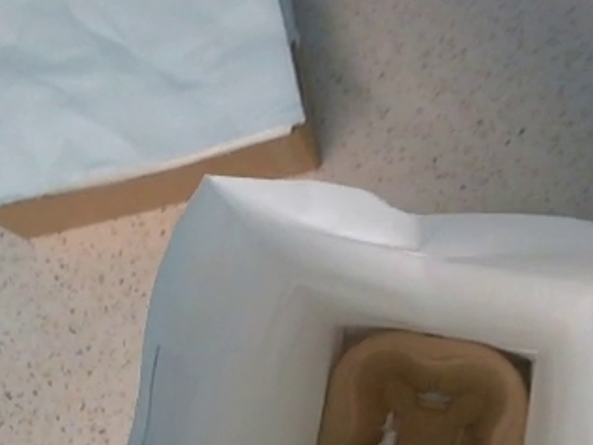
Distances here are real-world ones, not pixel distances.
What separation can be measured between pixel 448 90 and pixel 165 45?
0.178m

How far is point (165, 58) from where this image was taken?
456mm

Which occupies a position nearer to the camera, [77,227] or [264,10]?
[264,10]

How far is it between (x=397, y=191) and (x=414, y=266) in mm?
251

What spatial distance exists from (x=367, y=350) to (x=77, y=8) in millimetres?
282

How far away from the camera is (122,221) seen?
49.5cm

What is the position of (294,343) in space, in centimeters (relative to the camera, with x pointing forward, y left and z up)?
(31.1, 0.0, -5.2)

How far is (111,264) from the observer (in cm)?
48.8

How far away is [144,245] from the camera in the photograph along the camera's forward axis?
48.7 centimetres

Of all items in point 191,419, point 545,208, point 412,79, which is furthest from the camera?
point 412,79

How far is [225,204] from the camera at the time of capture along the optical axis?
190 mm

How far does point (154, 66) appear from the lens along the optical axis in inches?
17.93

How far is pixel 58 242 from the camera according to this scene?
1.643 feet

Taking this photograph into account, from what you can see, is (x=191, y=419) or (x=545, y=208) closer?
(x=191, y=419)

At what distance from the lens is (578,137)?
1.466ft

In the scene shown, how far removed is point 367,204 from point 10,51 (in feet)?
1.233

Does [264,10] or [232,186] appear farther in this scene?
[264,10]

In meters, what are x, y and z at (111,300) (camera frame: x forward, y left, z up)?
(0.480, 0.117, -0.050)

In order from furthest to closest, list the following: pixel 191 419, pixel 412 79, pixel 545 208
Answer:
pixel 412 79 > pixel 545 208 > pixel 191 419

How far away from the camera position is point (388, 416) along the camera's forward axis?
0.404 meters

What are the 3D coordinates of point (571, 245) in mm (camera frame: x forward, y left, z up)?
(167, -65, -5)

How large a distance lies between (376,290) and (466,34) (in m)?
0.280

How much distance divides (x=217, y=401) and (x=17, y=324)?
300 mm
